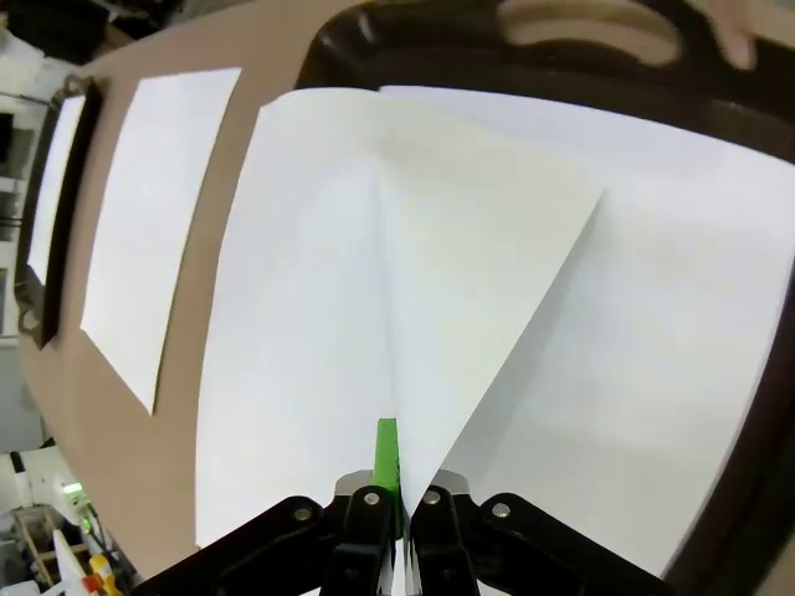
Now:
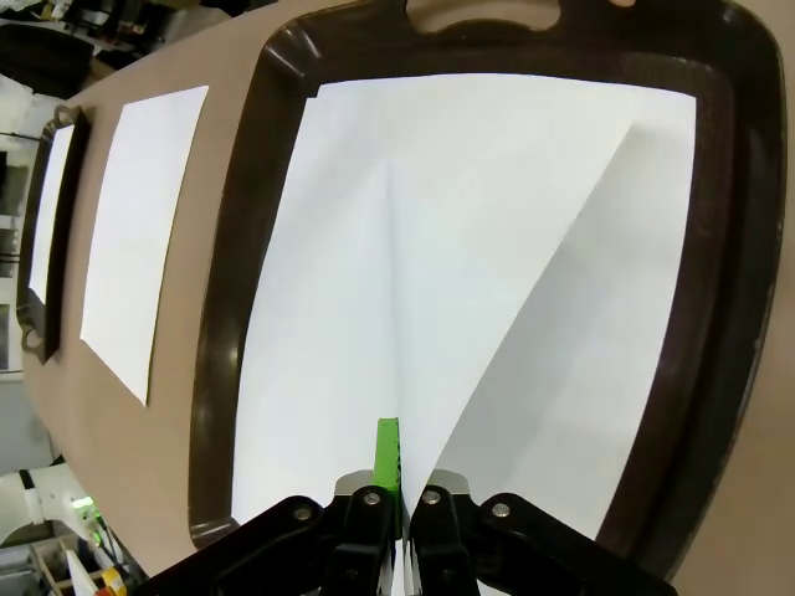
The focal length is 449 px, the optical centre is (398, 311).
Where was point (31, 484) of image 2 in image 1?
[22, 468]
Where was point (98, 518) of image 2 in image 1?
[88, 504]
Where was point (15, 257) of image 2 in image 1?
[16, 221]
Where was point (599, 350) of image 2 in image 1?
[681, 429]
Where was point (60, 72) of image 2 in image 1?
[73, 36]
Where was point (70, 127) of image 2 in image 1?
[80, 98]
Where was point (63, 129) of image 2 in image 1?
[73, 100]
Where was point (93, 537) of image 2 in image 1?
[83, 523]
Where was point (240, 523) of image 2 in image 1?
hidden
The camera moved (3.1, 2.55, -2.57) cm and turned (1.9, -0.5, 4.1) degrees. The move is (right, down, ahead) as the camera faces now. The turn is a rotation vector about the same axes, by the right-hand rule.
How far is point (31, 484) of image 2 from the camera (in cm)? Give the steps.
Same point in image 1: (22, 468)
Lens distortion: too large to triangulate
Depth by eye ~ 62.5 cm
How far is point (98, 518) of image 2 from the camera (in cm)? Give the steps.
Same point in image 1: (88, 504)
Lens distortion: too large to triangulate
Depth by eye ~ 72.5 cm
